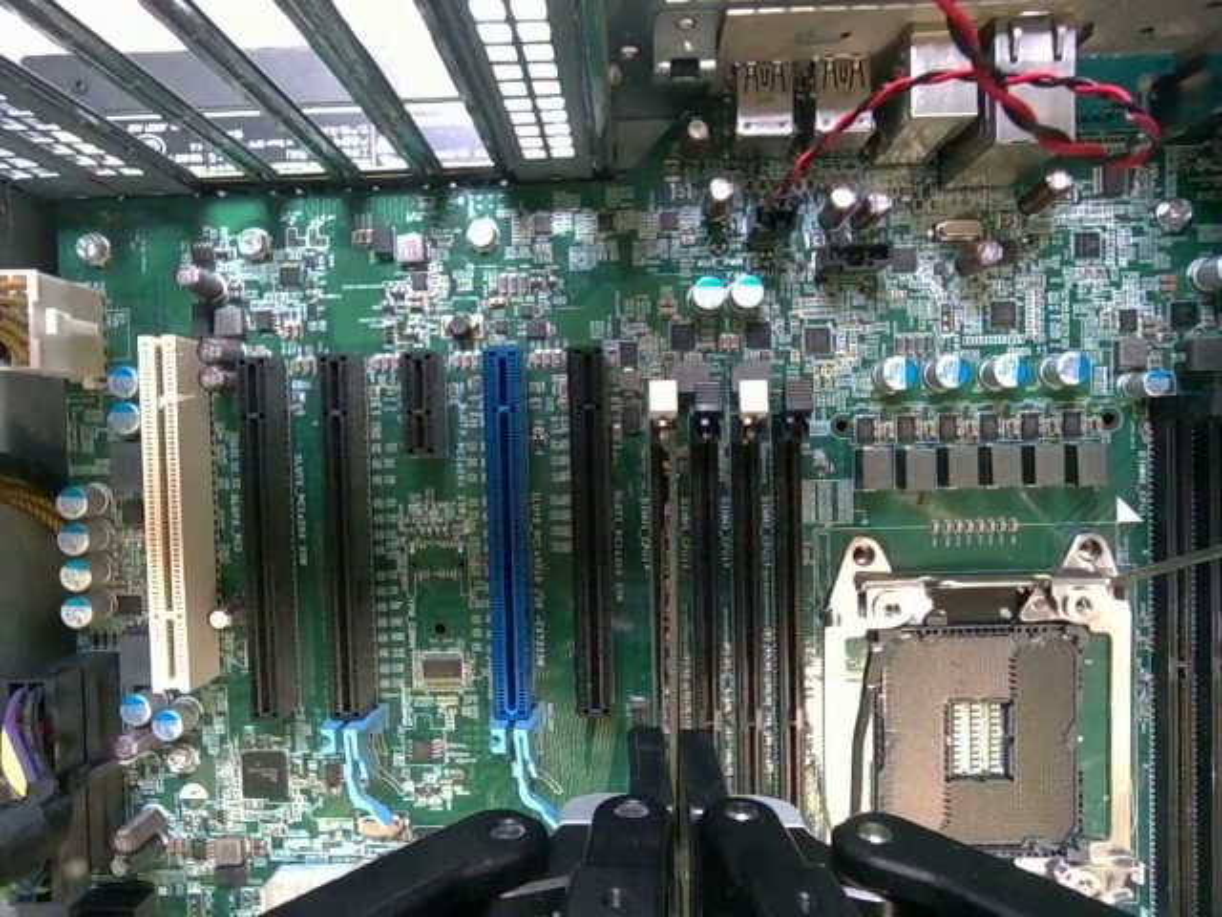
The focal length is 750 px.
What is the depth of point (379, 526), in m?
0.19
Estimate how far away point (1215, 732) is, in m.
0.18
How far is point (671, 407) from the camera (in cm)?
17.1
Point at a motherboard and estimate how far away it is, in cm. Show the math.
Pixel: (520, 476)
Endpoints: (66, 513), (1155, 509)
Span in the image = sqrt((1155 - 66)**2 + (513 - 509)**2) = 1089 px
Actual span ~ 27.3 cm
Depth = focal length * actual span / span in the image = 750 * 27.3 / 1089 = 18.8 cm
